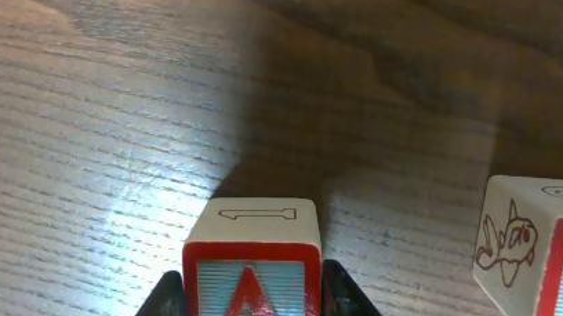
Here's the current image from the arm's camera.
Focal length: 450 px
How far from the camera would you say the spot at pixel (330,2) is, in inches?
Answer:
4.4
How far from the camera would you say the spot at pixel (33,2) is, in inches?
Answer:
4.4
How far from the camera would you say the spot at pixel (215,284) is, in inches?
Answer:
3.4
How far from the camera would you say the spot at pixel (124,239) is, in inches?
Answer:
5.0
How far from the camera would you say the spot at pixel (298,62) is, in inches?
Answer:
4.5
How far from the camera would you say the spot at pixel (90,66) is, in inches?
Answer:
4.6
